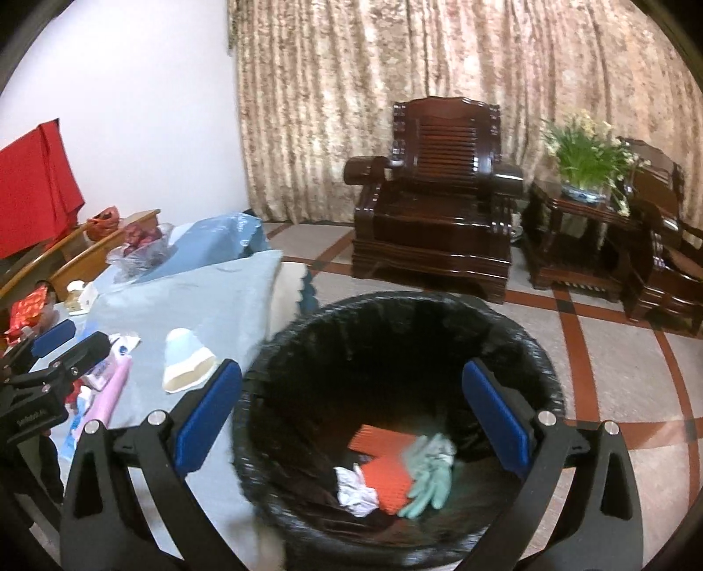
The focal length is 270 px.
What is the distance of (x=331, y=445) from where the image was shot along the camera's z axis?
1.219 ft

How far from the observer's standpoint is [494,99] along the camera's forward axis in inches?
48.99

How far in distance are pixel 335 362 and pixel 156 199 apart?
2.01 metres

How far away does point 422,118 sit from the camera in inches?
56.23

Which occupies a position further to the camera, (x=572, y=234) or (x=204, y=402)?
(x=572, y=234)

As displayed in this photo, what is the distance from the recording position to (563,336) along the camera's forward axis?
0.87m

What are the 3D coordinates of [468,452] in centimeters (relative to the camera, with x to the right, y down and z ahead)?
(17.8, 25.4, 33.2)

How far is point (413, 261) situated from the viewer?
4.093 feet

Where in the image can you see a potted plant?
(585, 163)

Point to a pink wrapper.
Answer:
(108, 393)

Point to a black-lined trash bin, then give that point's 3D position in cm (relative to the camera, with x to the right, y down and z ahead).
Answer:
(396, 316), at (5.9, 4.0, 36.6)

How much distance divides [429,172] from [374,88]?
78.3cm

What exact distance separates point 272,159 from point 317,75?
869 mm

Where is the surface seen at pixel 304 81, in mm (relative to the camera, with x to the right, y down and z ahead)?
(-391, -1665, 1682)

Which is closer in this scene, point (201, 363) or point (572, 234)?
point (201, 363)

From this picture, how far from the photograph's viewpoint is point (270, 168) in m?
2.22

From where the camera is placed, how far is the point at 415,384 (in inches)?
15.41

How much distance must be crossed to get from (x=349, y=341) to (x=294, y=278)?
9.38 inches

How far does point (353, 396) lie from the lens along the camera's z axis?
39.2cm

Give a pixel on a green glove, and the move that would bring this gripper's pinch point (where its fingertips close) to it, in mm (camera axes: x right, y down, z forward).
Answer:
(429, 477), offset (117, 258, 202)

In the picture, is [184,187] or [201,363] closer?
[201,363]
